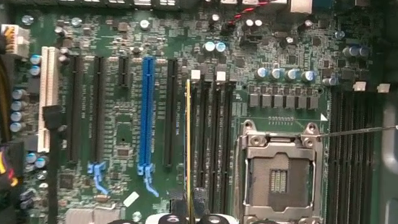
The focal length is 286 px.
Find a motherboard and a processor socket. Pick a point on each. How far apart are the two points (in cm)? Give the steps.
Motherboard: at (120, 55), depth ≈ 24.4 cm
Processor socket: at (278, 175), depth ≈ 24.5 cm
Difference in the image plane ≈ 17.1 cm
Depth difference = 24.5 - 24.4 = 0.1 cm
Straight-line distance = √(difference in the image plane² + depth difference²) = √(17.1² + 0.1²) = 17.1 cm
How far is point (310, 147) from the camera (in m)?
0.24
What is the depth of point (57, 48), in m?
0.24
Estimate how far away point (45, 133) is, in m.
0.23
